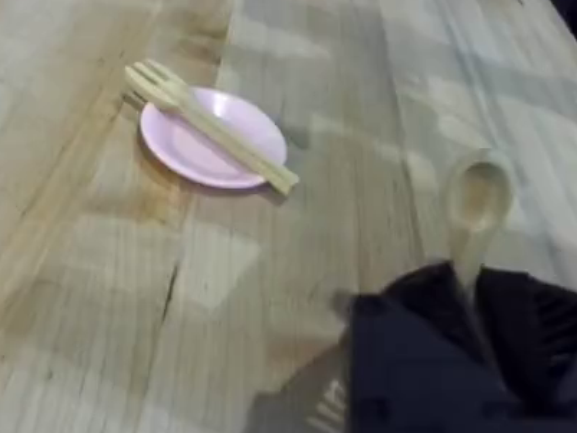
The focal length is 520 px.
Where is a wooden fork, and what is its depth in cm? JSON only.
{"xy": [153, 81], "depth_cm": 28.4}
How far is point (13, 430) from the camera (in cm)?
17.2
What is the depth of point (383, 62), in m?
0.45
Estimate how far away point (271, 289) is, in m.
0.25
